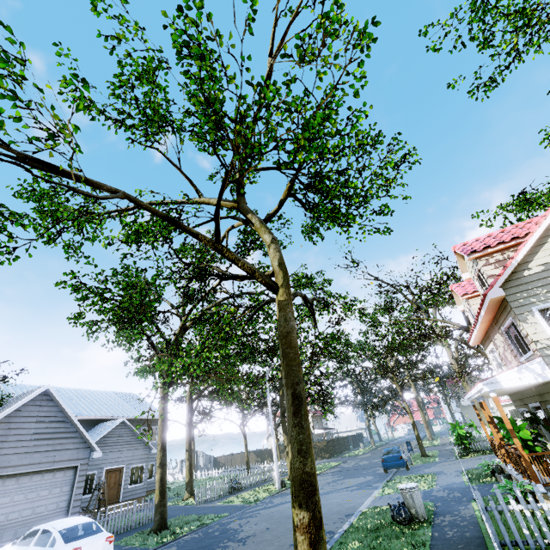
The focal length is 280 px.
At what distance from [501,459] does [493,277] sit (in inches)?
359

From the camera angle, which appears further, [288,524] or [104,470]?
[104,470]

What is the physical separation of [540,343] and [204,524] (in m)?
16.0

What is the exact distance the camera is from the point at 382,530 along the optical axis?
856cm

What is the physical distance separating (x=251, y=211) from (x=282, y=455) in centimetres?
4503

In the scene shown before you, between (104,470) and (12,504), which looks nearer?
(12,504)

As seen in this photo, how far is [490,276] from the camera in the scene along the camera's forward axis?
1111cm

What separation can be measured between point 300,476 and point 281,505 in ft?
42.4

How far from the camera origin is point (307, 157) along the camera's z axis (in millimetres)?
5457

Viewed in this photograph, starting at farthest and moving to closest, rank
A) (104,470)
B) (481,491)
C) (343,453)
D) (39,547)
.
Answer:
(343,453)
(104,470)
(481,491)
(39,547)

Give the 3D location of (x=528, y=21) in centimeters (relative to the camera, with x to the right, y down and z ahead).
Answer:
(973, -976, 1057)

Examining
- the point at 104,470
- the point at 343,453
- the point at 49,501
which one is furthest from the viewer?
the point at 343,453

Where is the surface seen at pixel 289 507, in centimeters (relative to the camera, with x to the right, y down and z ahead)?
(71, 1170, 1384)

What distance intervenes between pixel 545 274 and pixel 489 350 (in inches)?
277

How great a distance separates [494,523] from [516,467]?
13.7 ft

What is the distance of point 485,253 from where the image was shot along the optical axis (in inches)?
449

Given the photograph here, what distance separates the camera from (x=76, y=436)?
14.7 metres

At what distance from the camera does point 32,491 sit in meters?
12.5

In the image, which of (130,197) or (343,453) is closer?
(130,197)

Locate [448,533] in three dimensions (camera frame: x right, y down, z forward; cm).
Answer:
(474, 708, 754)

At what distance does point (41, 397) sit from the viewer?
45.7 feet

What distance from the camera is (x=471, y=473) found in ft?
45.8

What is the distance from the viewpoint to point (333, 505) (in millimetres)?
12906
